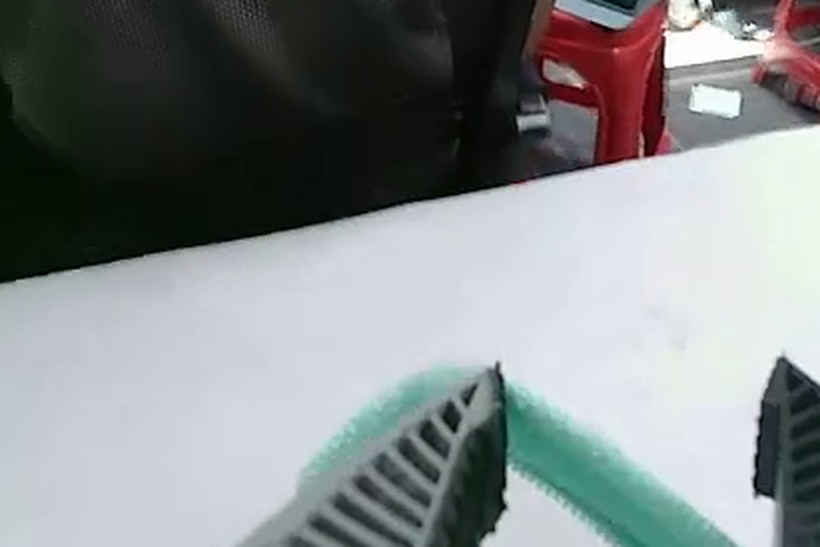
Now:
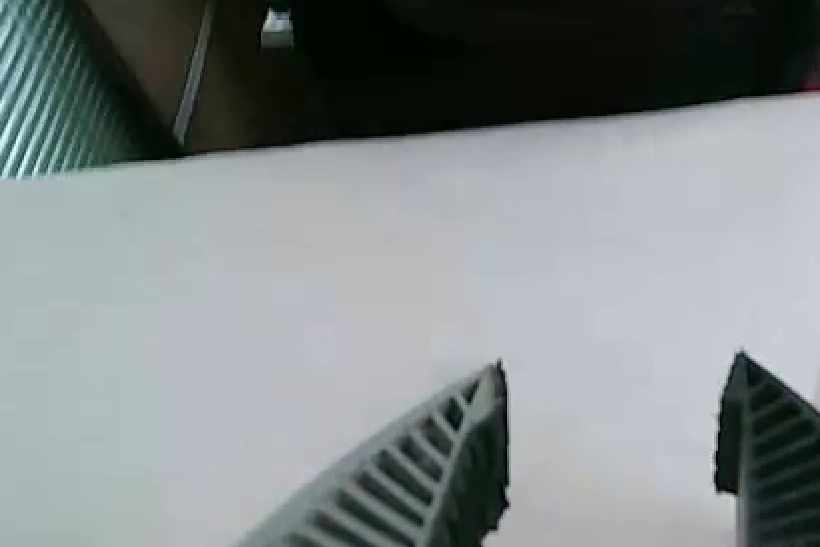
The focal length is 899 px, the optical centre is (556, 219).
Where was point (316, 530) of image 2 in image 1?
on the gripper
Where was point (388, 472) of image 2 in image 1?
on the gripper
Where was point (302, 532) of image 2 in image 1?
on the gripper
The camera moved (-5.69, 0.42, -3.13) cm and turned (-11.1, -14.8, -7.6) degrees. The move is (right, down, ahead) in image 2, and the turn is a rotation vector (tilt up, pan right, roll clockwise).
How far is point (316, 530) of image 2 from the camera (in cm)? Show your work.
Same point in image 1: it moves with the camera, so can't triangulate
Estimated depth ≈ 9.3 cm
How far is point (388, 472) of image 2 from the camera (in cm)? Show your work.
Same point in image 1: it moves with the camera, so can't triangulate
Estimated depth ≈ 10.4 cm
